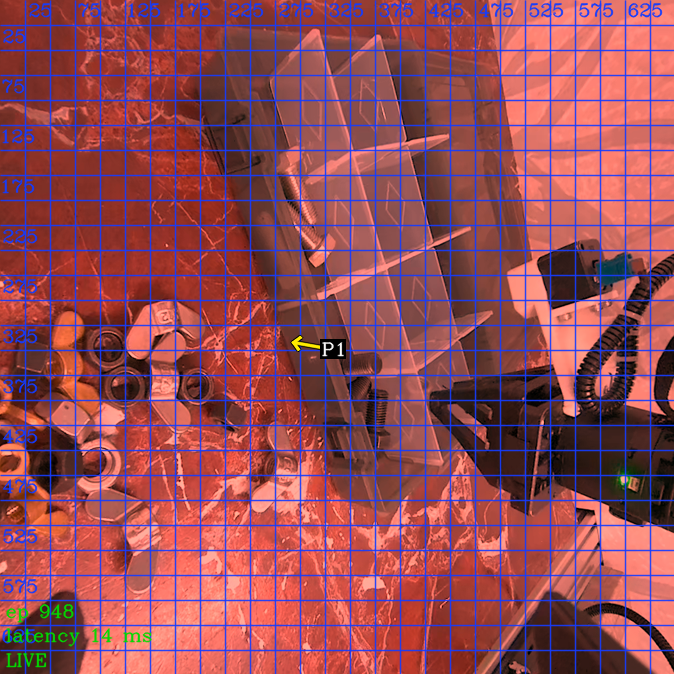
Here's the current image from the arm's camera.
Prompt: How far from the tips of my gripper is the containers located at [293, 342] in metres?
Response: 0.223 m.

